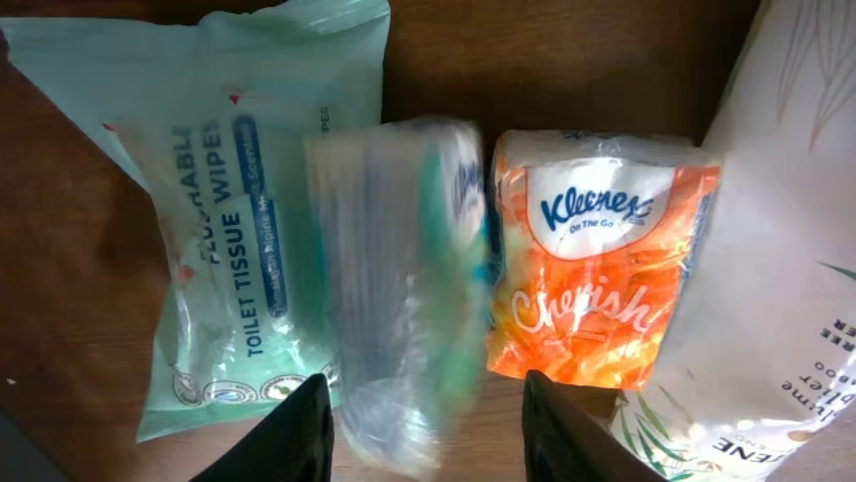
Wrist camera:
Q1. Give your best guess for how wide the orange packet is. (Unit: inches) Digits only.
A1. 1.9

Q2. Need depth of the orange packet from the camera. (Unit: inches) Digits only.
A2. 4.0

